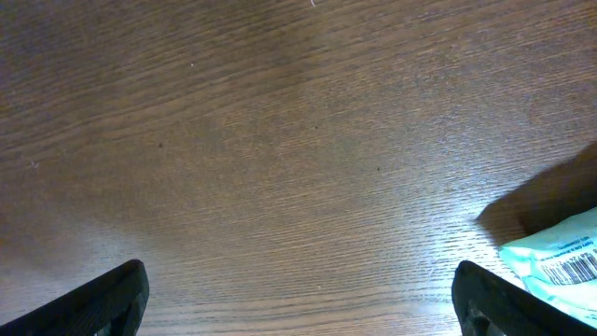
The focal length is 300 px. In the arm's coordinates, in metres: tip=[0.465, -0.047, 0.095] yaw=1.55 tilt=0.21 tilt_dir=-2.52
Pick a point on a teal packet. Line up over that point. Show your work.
Teal packet: at (560, 261)
Where the gripper would land: (316, 180)
Offset right in the image ≈ 0.128 m
Offset up in the image ≈ -0.029 m
Image right, in the arm's axes = (cos(yaw), sin(yaw)) = (cos(1.55), sin(1.55)) = (0.021, 1.000)
Image up, in the arm's axes = (-sin(yaw), cos(yaw)) = (-1.000, 0.021)
Move = offset right · image right + offset up · image up = 0.128 · (0.021, 1.000) + (-0.029) · (-1.000, 0.021) = (0.032, 0.127) m
Target = tip + move = (0.465, -0.047) + (0.032, 0.127) = (0.497, 0.080) m
Length of the move = √(0.032² + 0.127²) = 0.131 m
Lined up before the move (within 0.02 m)? 0.131 ≥ 0.02, so no
